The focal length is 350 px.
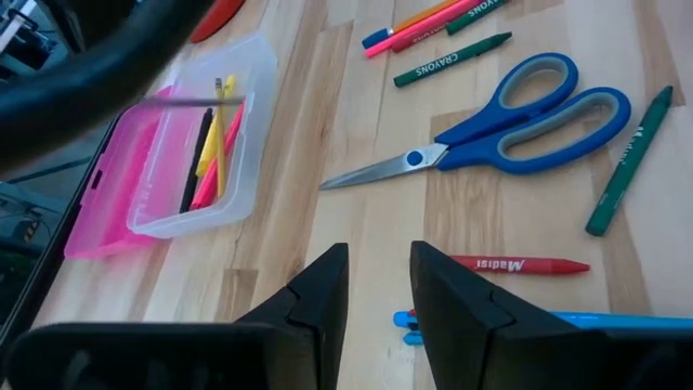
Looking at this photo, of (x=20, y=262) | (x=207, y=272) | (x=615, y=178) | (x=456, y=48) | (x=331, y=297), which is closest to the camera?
(x=331, y=297)

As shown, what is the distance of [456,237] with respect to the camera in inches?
8.09

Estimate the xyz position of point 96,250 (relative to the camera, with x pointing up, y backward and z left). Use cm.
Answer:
(-5.5, -36.5, 26.5)

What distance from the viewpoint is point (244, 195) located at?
0.297 metres

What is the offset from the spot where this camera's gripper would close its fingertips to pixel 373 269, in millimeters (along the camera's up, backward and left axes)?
(-26, -114, -5)

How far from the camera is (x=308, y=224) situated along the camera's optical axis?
0.882ft

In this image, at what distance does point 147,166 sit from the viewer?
1.186 feet

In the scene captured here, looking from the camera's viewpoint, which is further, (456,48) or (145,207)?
(145,207)

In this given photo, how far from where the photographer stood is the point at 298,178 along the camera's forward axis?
0.970ft

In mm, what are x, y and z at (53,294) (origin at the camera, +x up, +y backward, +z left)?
(-119, -431, 367)

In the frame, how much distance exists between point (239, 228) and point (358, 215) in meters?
0.119

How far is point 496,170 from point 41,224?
352.5cm

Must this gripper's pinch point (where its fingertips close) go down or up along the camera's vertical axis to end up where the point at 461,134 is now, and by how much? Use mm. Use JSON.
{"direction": "up", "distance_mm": 60}

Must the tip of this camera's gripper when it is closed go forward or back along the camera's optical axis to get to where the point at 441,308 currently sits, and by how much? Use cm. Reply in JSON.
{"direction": "back", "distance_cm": 3.1}

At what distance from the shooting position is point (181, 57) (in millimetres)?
555

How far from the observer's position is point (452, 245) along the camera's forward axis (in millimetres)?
205

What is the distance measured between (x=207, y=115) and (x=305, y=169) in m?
0.177

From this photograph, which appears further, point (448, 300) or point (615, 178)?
point (615, 178)

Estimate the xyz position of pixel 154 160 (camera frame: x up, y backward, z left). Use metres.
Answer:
(0.039, -0.365, 0.204)

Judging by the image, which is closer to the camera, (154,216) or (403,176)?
(403,176)

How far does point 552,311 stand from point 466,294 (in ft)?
0.412

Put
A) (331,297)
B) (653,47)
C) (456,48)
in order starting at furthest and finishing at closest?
(456,48) > (653,47) > (331,297)

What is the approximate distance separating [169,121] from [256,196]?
16.4cm

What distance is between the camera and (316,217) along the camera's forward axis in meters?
0.268

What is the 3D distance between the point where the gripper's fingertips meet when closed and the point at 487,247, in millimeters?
109

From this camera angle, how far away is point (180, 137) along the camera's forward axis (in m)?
0.392

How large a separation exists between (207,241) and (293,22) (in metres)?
0.276
